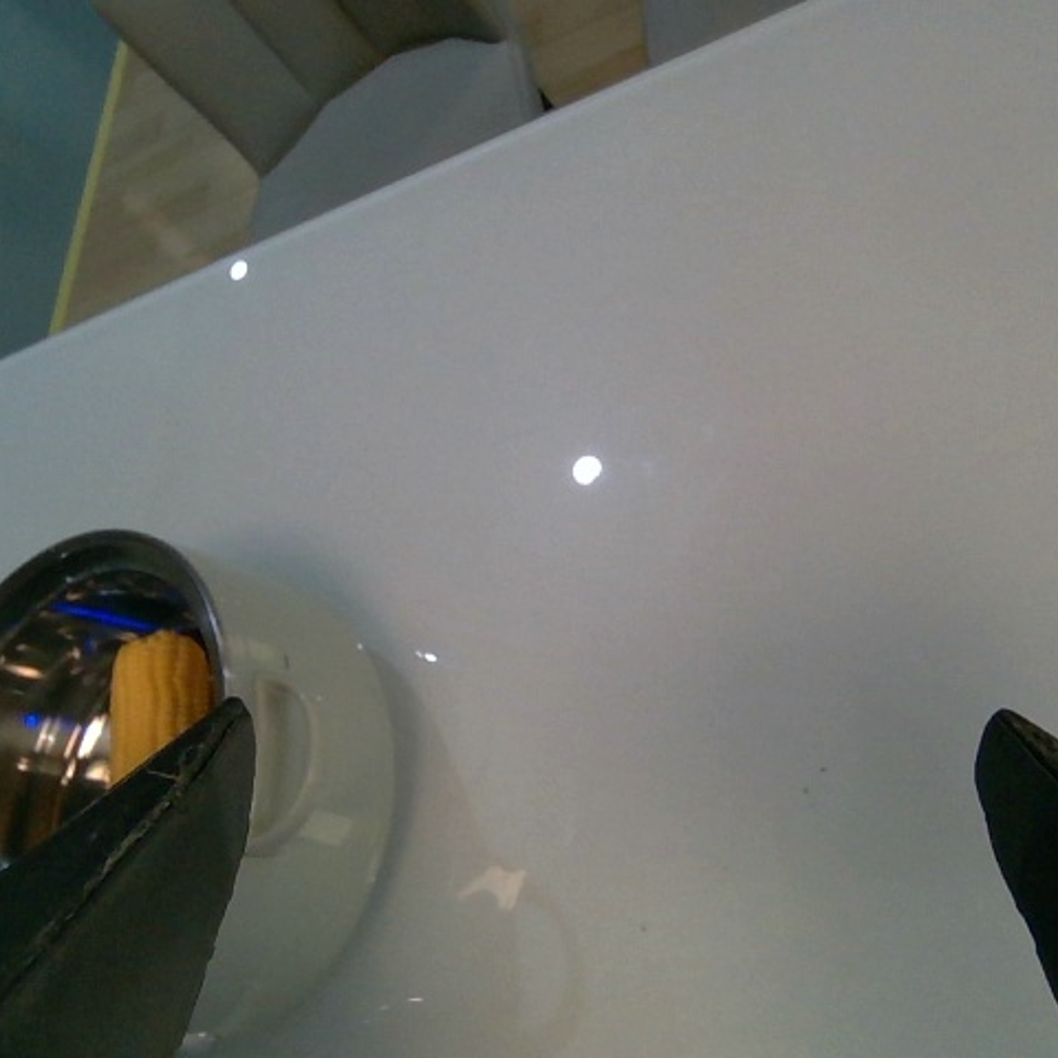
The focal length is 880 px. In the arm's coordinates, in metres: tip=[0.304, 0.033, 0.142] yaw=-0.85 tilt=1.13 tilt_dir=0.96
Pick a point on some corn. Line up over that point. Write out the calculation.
Corn: at (162, 693)
Where the gripper would land: (920, 973)
Error right in the image: about -0.327 m
Error up in the image: about 0.130 m
Image right, in the arm's axes = (cos(yaw), sin(yaw)) = (cos(-0.85), sin(-0.85)) = (0.660, -0.751)
Image up, in the arm's axes = (-sin(yaw), cos(yaw)) = (0.751, 0.660)
Move = error right * image right + error up * image up = -0.327 * (0.660, -0.751) + 0.130 * (0.751, 0.660) = (-0.118, 0.331) m
Target = tip + move = (0.304, 0.033) + (-0.118, 0.331) = (0.186, 0.364) m
Length of the move = sqrt((-0.118)^2 + 0.331^2) = 0.351 m
Lined up already (within 0.02 m)? 0.351 >= 0.02, so no
